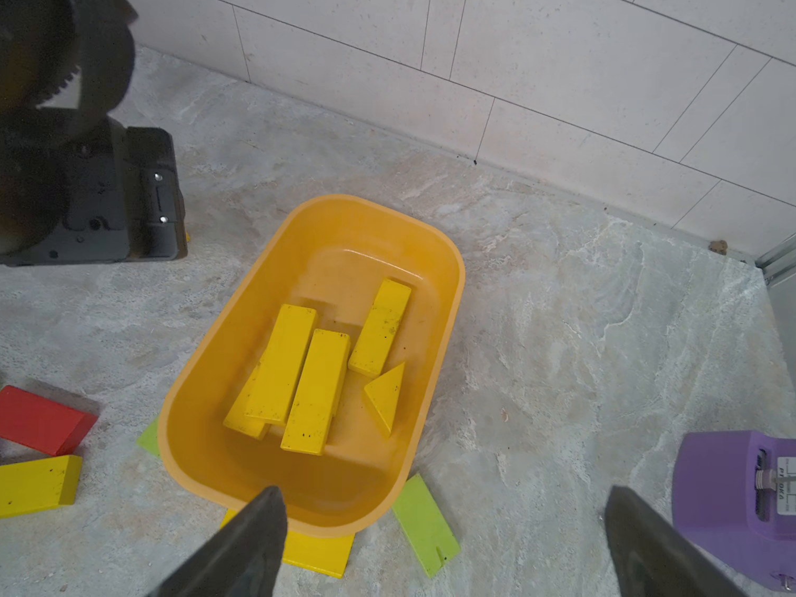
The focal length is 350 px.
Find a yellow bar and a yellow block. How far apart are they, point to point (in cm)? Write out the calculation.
Yellow bar: pixel (321, 382), depth ≈ 28.4 cm
Yellow block: pixel (384, 317), depth ≈ 33.7 cm
Offset across the image ≈ 6.2 cm
Depth offset = 33.7 − 28.4 = 5.3 cm
Straight-line distance = √(offset across the image² + depth offset²) = √(6.2² + 5.3²) = 8.2 cm
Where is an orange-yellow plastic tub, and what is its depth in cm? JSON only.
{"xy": [342, 242], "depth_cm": 37.3}
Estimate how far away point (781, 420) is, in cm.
39.2
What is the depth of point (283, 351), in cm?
29.1
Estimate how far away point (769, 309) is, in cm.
46.8
